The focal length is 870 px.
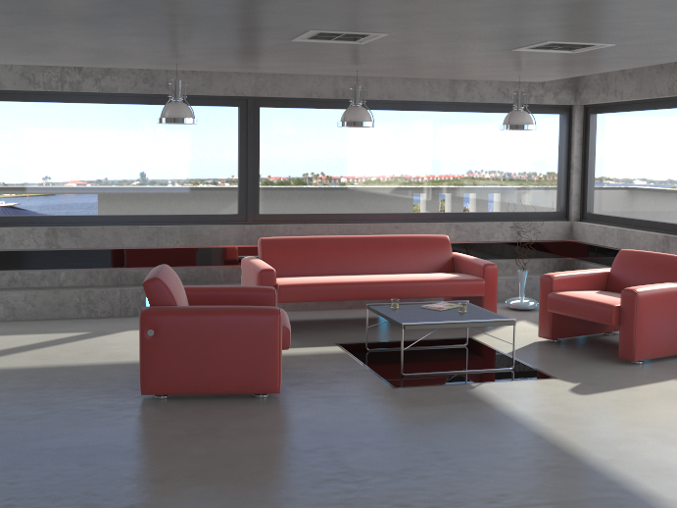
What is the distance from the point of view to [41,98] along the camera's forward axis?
942 centimetres

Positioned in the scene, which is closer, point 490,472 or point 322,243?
point 490,472

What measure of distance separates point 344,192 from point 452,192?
4.65ft

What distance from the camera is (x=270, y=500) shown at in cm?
458

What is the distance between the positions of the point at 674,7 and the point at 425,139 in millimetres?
5989

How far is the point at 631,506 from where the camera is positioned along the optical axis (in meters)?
4.62

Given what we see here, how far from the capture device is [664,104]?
31.8 ft

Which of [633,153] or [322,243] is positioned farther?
[633,153]

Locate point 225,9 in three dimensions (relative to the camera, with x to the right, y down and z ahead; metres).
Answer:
(-0.66, -1.42, 4.99)

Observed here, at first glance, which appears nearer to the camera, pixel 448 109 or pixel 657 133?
pixel 657 133

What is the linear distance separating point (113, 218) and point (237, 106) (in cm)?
192

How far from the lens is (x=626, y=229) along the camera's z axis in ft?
33.5

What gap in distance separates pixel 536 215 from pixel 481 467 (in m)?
6.62

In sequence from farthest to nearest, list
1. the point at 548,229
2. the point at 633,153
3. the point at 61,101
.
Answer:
the point at 548,229 → the point at 633,153 → the point at 61,101

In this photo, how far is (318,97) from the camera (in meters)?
10.2

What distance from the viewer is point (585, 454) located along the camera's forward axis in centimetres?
539

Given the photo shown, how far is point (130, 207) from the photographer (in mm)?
9882

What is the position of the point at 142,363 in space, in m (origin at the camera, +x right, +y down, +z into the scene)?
(-1.43, 0.79, 6.30)

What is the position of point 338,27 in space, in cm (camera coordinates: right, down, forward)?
(0, -150, 572)

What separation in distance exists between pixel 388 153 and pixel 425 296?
237cm

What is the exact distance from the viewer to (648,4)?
4770 mm

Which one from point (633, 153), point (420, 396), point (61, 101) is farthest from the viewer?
point (633, 153)

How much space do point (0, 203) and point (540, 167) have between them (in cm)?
662
